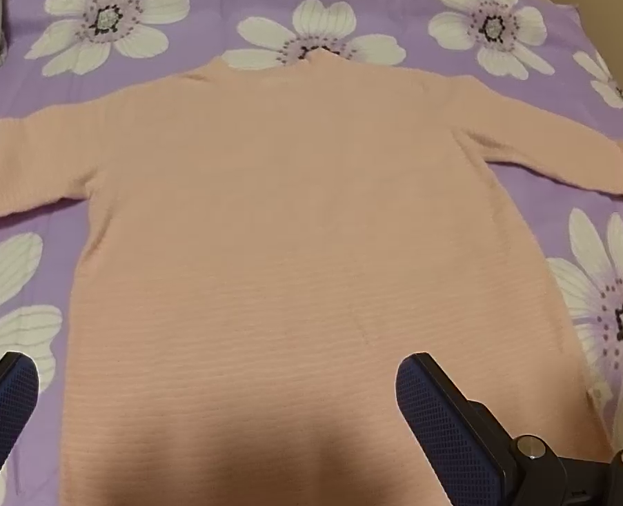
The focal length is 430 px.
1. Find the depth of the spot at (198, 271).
29.3 cm
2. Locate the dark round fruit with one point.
not in frame
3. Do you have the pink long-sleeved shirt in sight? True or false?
true
